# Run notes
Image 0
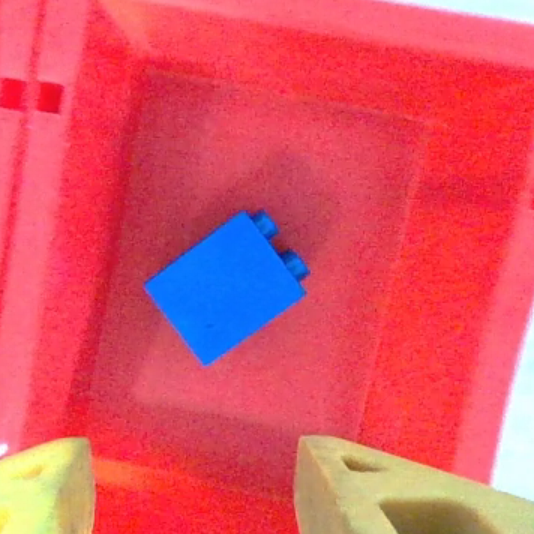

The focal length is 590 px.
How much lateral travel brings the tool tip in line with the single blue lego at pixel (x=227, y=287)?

right 1.1 cm

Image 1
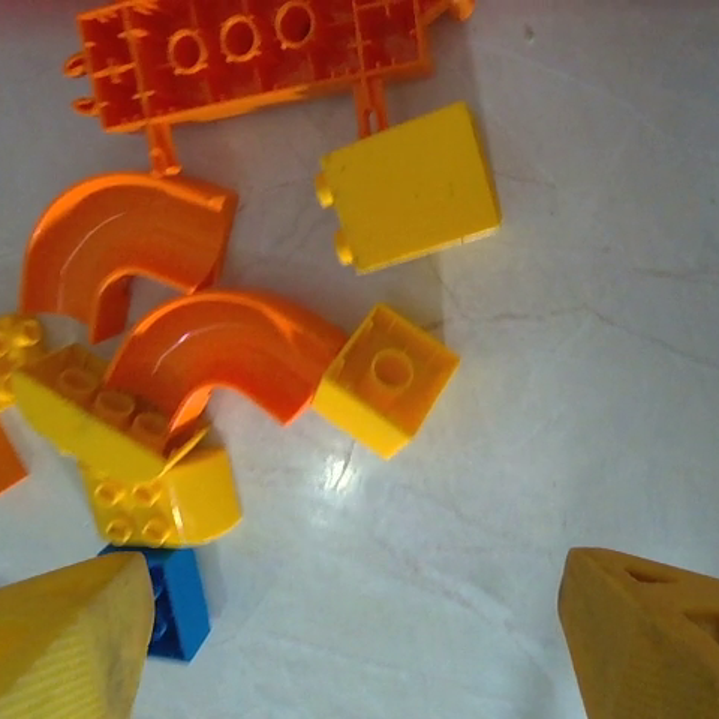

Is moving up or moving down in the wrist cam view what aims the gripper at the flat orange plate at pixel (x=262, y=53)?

up

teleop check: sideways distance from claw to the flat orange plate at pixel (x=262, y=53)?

left 2.4 cm

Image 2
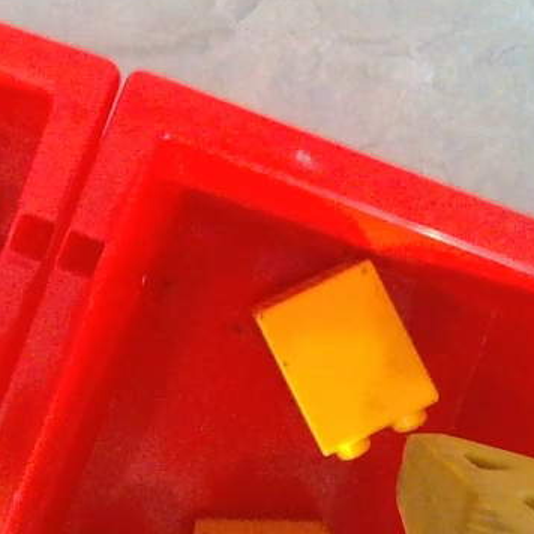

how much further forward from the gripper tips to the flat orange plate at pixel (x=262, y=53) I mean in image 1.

roughly 10.7 cm

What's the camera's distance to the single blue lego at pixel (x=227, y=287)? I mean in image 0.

roughly 17.7 cm

